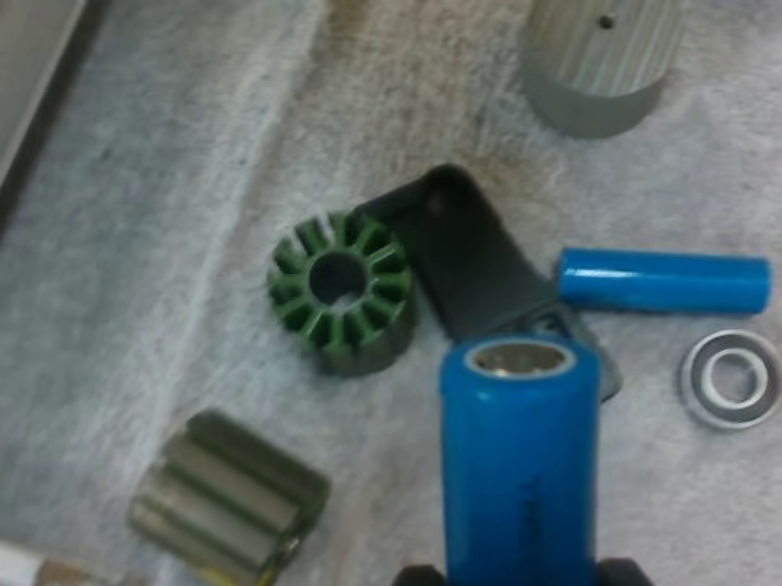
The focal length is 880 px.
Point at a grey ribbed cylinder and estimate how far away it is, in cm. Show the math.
Pixel: (595, 59)
Opposite edges: (520, 69), (667, 69)
Size in the image = 667 − 520 = 147 px
Physical size ≈ 4.6 cm
Depth = focal length × physical size / size in the image = 880 × 4.6 / 147 = 27.5 cm
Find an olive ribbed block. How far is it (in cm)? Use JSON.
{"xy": [228, 500], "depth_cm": 22.7}
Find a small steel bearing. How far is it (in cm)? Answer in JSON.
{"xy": [732, 378], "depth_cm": 26.9}
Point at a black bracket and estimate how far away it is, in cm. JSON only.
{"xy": [469, 260], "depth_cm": 26.2}
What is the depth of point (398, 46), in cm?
28.9
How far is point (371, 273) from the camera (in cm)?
23.6
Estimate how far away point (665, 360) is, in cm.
27.0
